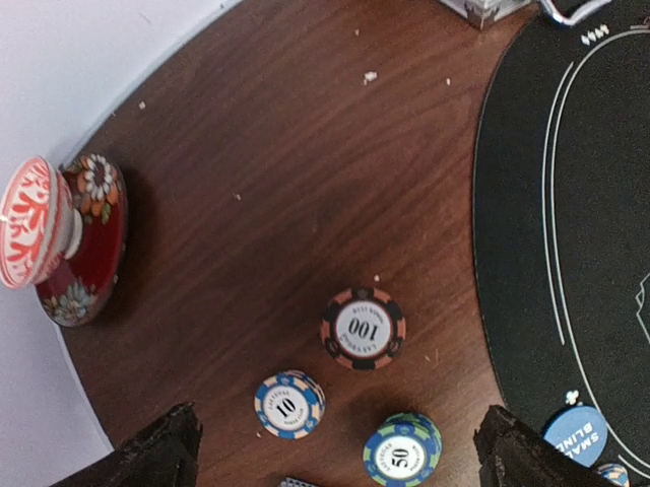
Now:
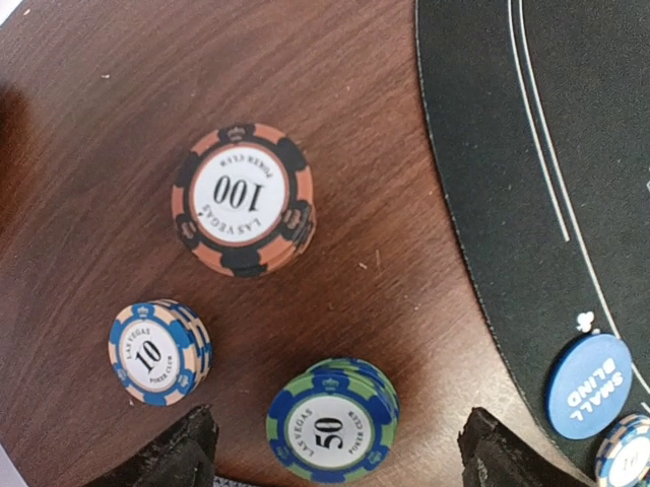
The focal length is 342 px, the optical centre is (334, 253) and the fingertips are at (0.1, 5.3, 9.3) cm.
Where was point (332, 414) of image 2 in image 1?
[403, 447]
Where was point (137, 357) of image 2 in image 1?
[277, 408]
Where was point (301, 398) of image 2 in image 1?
[386, 437]
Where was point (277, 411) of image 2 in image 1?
[371, 444]
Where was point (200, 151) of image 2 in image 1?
[340, 301]
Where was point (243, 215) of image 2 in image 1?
[366, 341]
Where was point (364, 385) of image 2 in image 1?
[423, 431]
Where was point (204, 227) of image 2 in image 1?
[343, 346]
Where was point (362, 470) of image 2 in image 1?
[416, 480]
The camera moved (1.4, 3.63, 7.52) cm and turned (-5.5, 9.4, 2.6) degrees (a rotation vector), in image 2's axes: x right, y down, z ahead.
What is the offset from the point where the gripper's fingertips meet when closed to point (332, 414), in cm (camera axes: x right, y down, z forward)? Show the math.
Same point in image 1: (403, 447)
Lens distortion: too large to triangulate
Depth by eye ≈ 9.5 cm
Right of the camera ≈ -0.1 cm
Down from the camera ≈ 4.8 cm
From the fingertips = (right, down, depth) − fingertips = (-0.1, 4.8, 9.5) − (0.1, 5.3, 9.3) = (-0.2, -0.5, 0.2) cm
Between the fingers? yes
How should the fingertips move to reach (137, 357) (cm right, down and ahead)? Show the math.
Same point in image 1: (277, 408)
Lens distortion: too large to triangulate
Depth by eye ≈ 11.0 cm
Right of the camera ≈ -7.4 cm
Down from the camera ≈ 3.9 cm
From the fingertips = (right, down, depth) − fingertips = (-7.4, 3.9, 11.0) − (0.1, 5.3, 9.3) = (-7.5, -1.4, 1.7) cm
Between the fingers? no
